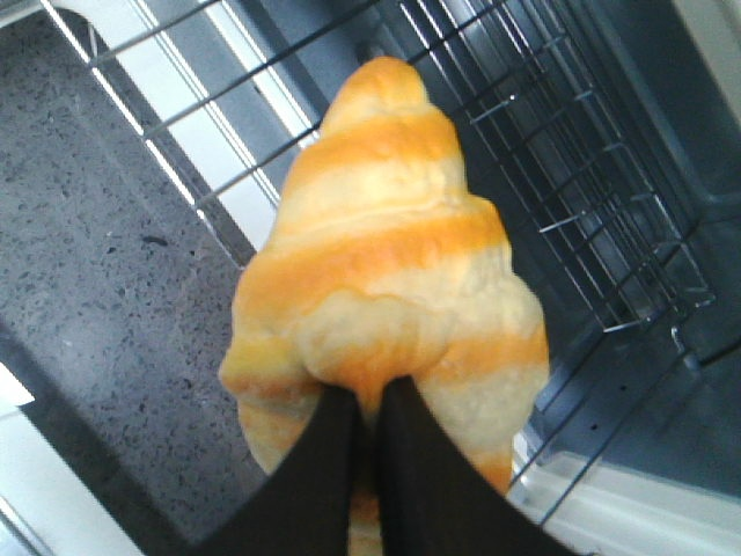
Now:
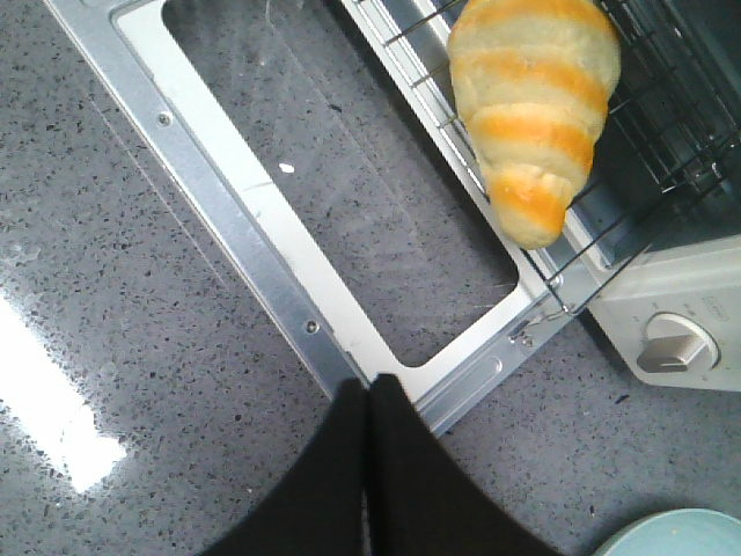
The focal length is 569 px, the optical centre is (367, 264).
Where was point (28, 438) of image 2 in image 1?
out of view
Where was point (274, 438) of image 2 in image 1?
out of view
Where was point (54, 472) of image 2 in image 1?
out of view
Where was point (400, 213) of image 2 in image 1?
hidden
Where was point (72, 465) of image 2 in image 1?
out of view
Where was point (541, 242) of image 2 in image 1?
hidden
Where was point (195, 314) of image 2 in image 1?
out of view
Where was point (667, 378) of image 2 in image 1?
out of view
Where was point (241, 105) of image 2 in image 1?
out of view
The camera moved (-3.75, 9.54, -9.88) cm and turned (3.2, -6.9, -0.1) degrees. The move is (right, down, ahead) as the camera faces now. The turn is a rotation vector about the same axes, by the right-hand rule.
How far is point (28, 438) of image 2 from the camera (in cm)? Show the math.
Same point in image 1: out of view, so can't triangulate
Depth by eye ≈ 26.1 cm
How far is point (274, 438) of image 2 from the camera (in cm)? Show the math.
Same point in image 1: out of view, so can't triangulate
Depth by eye ≈ 29.7 cm
